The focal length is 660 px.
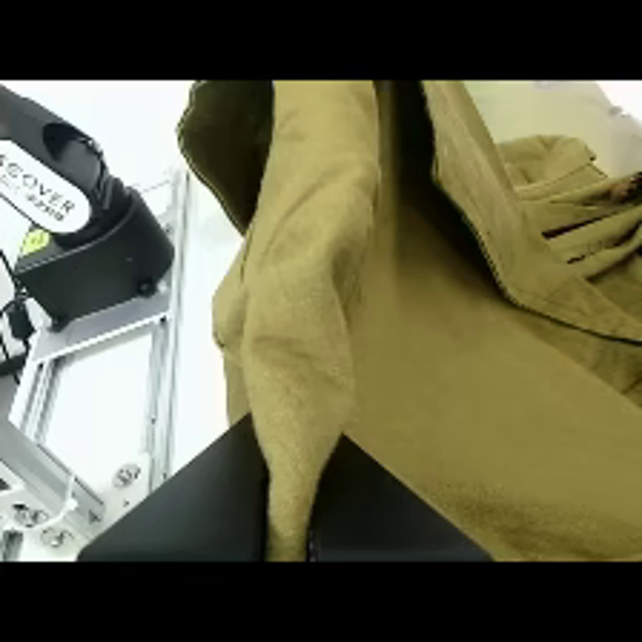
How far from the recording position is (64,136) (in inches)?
22.41

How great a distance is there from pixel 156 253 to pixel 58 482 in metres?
0.289

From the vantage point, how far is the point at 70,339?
0.644 metres

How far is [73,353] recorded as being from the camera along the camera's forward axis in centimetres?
64.0

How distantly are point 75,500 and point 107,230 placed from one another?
0.277 meters

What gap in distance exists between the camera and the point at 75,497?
0.429m

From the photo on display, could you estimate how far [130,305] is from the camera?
64.7 cm

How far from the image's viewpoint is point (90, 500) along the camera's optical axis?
17.43 inches

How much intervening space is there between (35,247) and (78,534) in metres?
0.312

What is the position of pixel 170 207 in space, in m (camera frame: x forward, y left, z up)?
(0.753, 0.124, 0.171)

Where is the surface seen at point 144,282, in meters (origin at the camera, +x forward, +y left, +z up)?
(0.644, 0.131, 0.073)

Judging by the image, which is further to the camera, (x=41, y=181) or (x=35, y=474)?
(x=41, y=181)

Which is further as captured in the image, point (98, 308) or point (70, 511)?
point (98, 308)

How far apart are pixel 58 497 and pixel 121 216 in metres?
0.294

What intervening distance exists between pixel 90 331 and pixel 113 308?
0.033 metres

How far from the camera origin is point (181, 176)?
0.795 meters

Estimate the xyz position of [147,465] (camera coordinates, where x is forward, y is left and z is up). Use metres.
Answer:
(0.478, 0.095, -0.079)

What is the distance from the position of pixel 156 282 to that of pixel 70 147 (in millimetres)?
146

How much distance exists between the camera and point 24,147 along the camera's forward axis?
1.730 feet

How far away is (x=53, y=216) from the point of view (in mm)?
573

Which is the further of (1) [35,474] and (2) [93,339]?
(2) [93,339]
